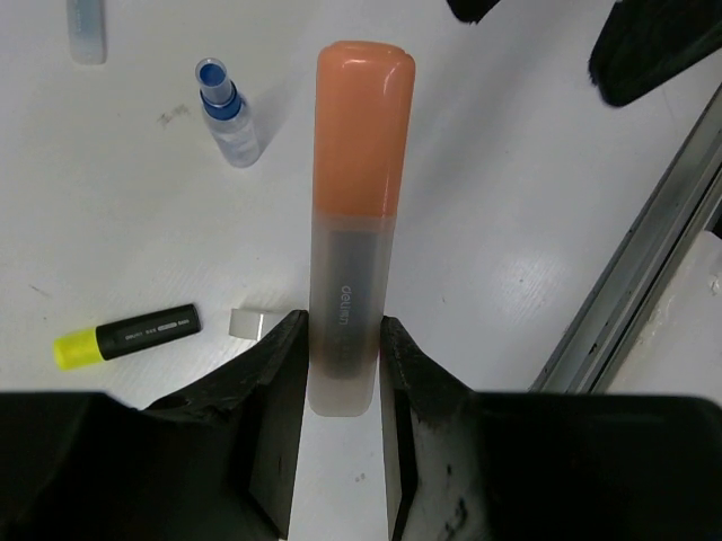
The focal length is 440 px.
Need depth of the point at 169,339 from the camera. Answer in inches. about 13.5 inches
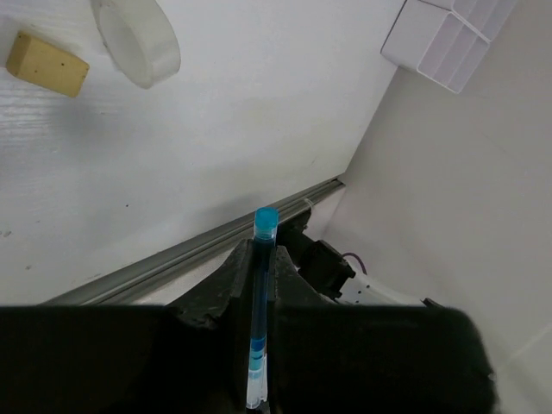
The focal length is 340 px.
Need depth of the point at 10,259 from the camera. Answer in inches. about 9.2 inches
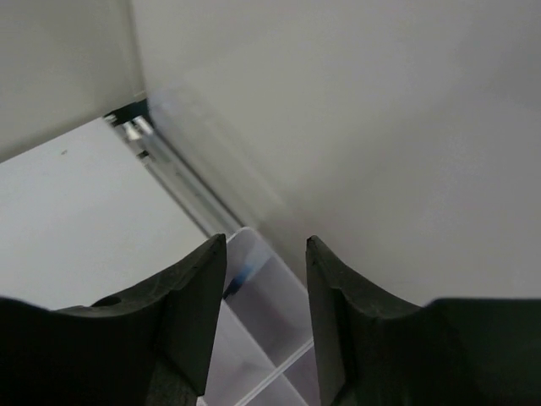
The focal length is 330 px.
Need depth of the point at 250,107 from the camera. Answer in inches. about 10.9 inches
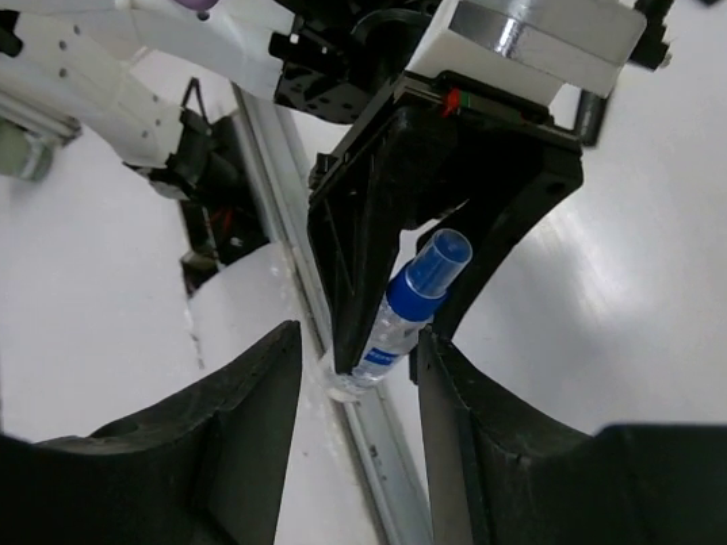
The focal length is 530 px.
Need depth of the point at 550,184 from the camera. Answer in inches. about 8.0 inches
